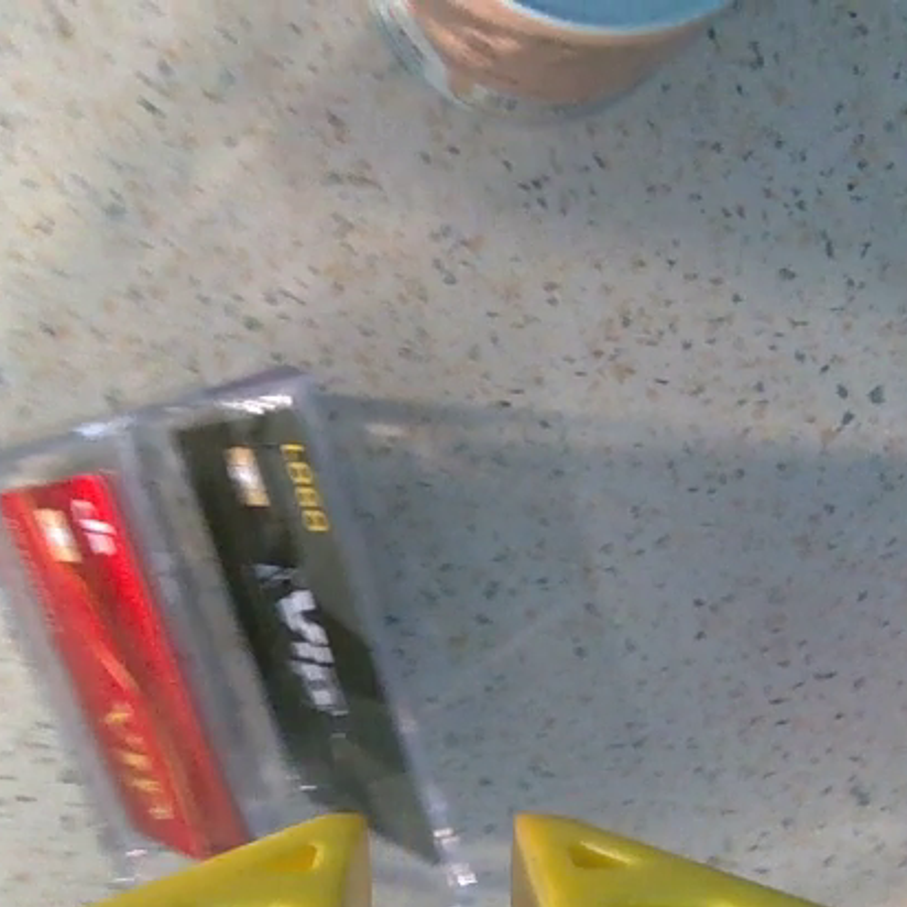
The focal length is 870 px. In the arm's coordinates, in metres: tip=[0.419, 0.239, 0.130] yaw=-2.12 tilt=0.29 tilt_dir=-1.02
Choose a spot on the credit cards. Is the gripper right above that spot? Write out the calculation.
Credit cards: pixel (304, 639)
Spot straight below the gripper: (395, 676)
Gap right in the picture ~ -0.015 m
Gap up in the picture ~ 0.004 m
Picture right, in the arm's axes = (cos(yaw), sin(yaw)) = (cos(-2.12), sin(-2.12)) = (-0.522, -0.853)
Picture up, in the arm's axes = (-sin(yaw), cos(yaw)) = (0.853, -0.522)
Move = gap right * picture right + gap up * picture up = -0.015 * (-0.522, -0.853) + 0.004 * (0.853, -0.522) = (0.011, 0.011) m
Goal = tip + move = (0.419, 0.239) + (0.011, 0.011) = (0.430, 0.250) m
Distance to move = sqrt(0.011**2 + 0.011**2) = 0.016 m
Lined up (within 0.02 m)? 0.016 < 0.02, so yes
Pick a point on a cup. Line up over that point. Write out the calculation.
Cup: pixel (547, 34)
Spot straight below the gripper: (395, 676)
Gap right in the picture ~ 0.028 m
Gap up in the picture ~ 0.102 m
Picture right, in the arm's axes = (cos(yaw), sin(yaw)) = (cos(-2.12), sin(-2.12)) = (-0.522, -0.853)
Picture up, in the arm's axes = (-sin(yaw), cos(yaw)) = (0.853, -0.522)
Move = gap right * picture right + gap up * picture up = 0.028 * (-0.522, -0.853) + 0.102 * (0.853, -0.522) = (0.072, -0.077) m
Goal = tip + move = (0.419, 0.239) + (0.072, -0.077) = (0.491, 0.162) m
Distance to move = sqrt(0.072**2 + (-0.077)**2) = 0.105 m
Lined up before moving (within 0.02 m)? 0.105 >= 0.02, so no
